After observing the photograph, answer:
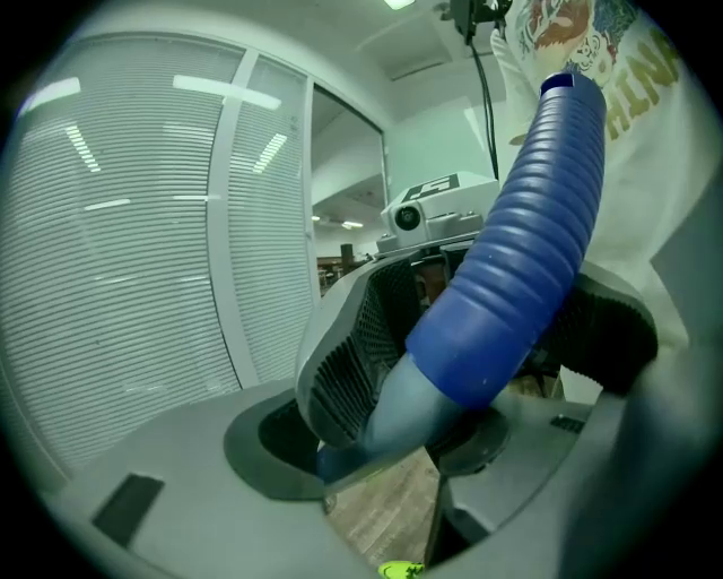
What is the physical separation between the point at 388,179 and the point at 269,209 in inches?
52.65

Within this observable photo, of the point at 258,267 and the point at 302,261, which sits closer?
the point at 258,267

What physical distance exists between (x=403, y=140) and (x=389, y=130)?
0.835 feet

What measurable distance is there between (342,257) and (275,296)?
213.5 cm

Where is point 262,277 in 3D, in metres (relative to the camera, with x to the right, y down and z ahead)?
(-0.518, -0.053, 0.781)

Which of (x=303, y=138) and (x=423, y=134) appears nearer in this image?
(x=303, y=138)

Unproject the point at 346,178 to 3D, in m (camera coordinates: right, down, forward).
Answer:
(-0.319, -1.808, 2.507)

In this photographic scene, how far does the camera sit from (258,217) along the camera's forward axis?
0.733 metres

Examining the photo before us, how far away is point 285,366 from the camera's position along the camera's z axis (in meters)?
0.886

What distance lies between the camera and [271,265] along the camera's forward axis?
0.813 meters

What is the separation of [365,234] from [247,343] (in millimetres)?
3558

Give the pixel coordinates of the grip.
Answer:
[531, 225]

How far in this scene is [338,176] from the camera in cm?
261.3

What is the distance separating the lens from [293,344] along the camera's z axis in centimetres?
92.6

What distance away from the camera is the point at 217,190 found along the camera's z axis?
0.559 metres

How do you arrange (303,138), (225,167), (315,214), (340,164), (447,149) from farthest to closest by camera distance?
(315,214) → (340,164) → (447,149) → (303,138) → (225,167)

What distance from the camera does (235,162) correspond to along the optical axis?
1.948 ft

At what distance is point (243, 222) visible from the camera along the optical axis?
2.233 ft
